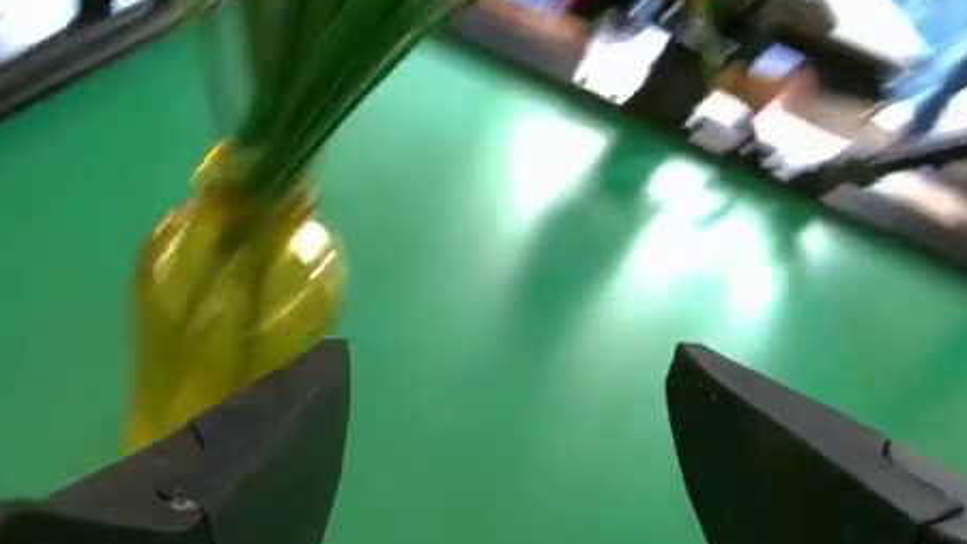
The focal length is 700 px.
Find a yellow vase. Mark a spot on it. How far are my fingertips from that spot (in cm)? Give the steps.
Where the fingertips would meet: at (498, 369), depth ≈ 11.0 cm
Yellow vase: at (233, 293), depth ≈ 19.1 cm
Ahead = object depth - fingertip depth = 19.1 - 11.0 = 8.1 cm
Right of the fingertips ≈ -6.5 cm
Down from the fingertips ≈ -0.6 cm
Total distance = √(ahead² + right² + down²) = √(8.1² + (-6.5)² + (-0.6)²) = 10.4 cm
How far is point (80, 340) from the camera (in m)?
0.29
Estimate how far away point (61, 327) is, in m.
0.29
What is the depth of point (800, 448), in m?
0.07
